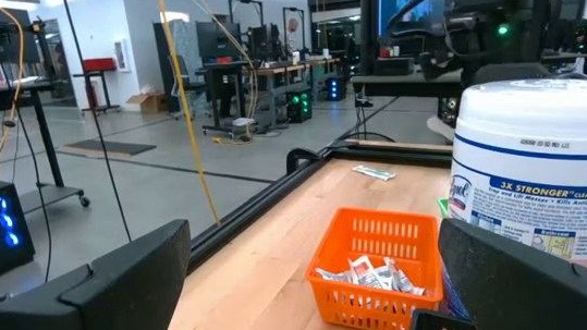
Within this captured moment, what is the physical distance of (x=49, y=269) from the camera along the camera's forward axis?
1.592 meters

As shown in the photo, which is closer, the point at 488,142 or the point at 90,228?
the point at 488,142

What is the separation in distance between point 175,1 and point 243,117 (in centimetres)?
205.3

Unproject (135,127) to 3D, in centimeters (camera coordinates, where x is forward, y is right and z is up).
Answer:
(415.5, -189.6, 44.4)

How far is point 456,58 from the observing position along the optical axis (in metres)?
0.414

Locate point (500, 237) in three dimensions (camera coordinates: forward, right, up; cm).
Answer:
(9.0, 5.2, -1.9)

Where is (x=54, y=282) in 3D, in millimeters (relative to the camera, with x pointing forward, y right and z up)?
(65, -46, -23)

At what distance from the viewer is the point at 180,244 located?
0.097 m

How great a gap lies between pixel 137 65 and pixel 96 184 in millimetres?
2801

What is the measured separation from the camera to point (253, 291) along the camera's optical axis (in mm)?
377

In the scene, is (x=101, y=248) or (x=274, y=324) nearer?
(x=274, y=324)

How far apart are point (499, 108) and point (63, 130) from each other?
16.333 ft

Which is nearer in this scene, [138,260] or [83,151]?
[138,260]

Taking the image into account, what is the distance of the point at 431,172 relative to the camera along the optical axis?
67.5 cm

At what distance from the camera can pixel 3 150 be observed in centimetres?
332.4

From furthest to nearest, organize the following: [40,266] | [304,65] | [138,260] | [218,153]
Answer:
[304,65] → [218,153] → [40,266] → [138,260]

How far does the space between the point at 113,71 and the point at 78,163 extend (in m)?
2.312

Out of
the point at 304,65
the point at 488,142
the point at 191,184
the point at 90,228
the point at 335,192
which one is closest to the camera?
the point at 488,142

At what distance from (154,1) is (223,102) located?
2.296 m

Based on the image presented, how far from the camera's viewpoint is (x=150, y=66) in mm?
5047

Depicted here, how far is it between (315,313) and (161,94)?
17.233ft

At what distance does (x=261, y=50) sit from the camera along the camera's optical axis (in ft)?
12.996

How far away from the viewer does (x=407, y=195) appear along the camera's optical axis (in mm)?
585
